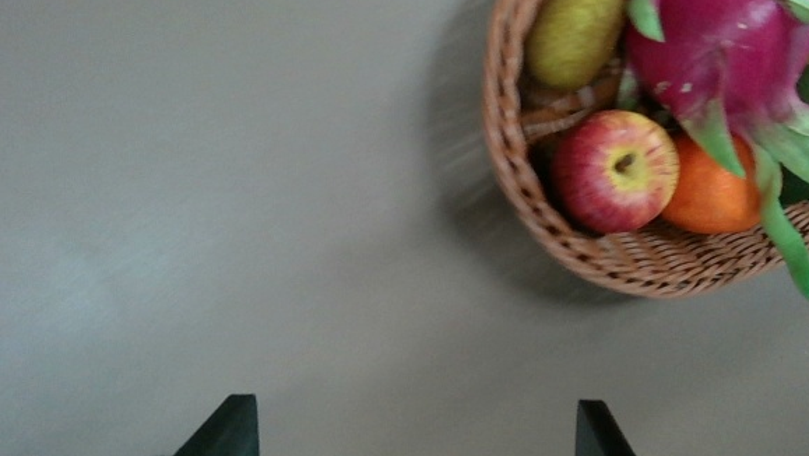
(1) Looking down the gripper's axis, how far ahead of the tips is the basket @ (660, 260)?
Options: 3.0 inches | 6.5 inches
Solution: 6.5 inches
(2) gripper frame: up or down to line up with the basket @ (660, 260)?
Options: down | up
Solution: up
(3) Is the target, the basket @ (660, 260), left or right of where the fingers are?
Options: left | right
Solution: right
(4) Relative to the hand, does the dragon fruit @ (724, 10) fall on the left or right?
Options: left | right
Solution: right
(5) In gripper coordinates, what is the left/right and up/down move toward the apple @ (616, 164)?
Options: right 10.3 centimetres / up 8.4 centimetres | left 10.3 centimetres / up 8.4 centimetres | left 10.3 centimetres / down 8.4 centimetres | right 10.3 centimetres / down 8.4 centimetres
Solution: right 10.3 centimetres / up 8.4 centimetres
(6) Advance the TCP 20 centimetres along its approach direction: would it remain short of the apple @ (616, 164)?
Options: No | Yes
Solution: No
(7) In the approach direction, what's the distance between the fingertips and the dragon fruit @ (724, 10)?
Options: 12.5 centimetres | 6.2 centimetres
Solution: 12.5 centimetres
